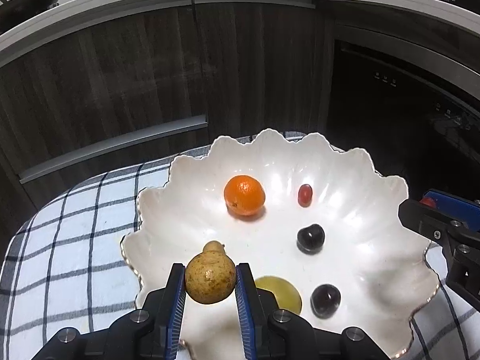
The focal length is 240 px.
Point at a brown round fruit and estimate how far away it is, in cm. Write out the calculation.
Location: (210, 283)
Edge pixels: (191, 297), (229, 257)
Size in the image = sqrt((229 - 191)^2 + (297 - 257)^2) = 55 px
Physical size: about 2.6 cm
Distance = focal length * physical size / size in the image = 240 * 2.6 / 55 = 11.3 cm
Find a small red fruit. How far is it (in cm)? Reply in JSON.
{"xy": [305, 195], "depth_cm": 27.7}
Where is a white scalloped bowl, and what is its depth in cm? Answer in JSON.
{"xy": [363, 213], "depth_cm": 24.0}
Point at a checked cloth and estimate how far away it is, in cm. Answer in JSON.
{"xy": [62, 256], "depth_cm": 26.4}
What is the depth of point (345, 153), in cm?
25.9
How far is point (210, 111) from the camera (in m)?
0.634
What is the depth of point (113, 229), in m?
0.293
